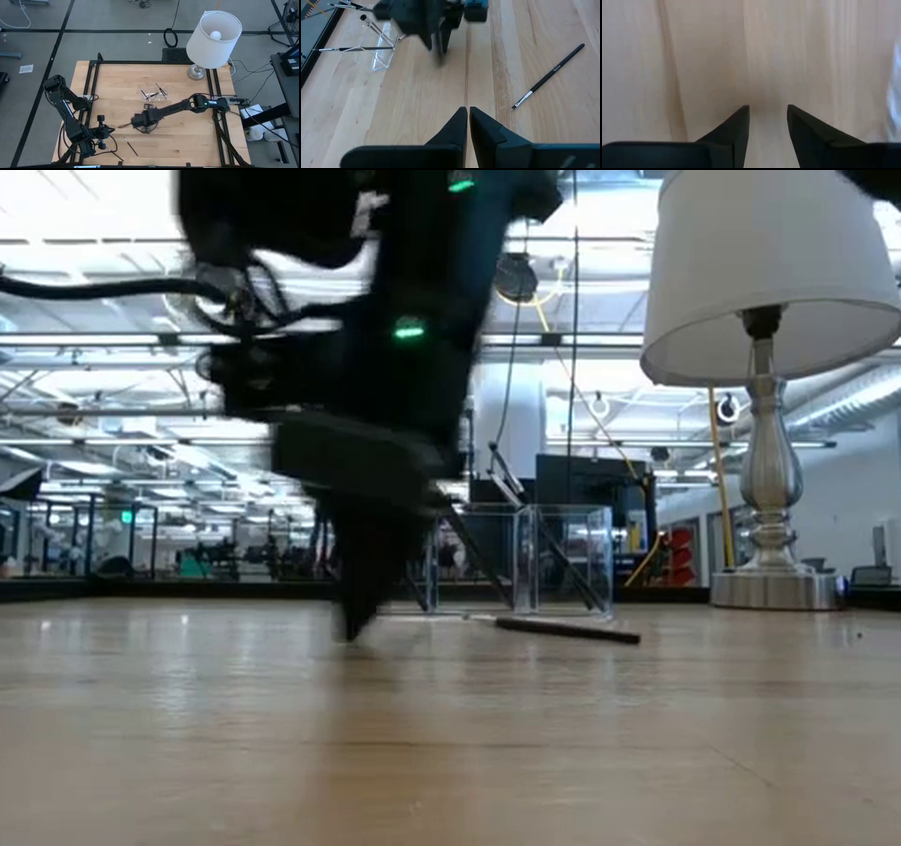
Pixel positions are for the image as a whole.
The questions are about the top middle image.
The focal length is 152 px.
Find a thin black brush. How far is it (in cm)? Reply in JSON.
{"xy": [548, 76], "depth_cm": 21.2}
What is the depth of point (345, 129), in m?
0.304
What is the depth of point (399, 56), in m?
0.344
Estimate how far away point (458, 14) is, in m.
0.244
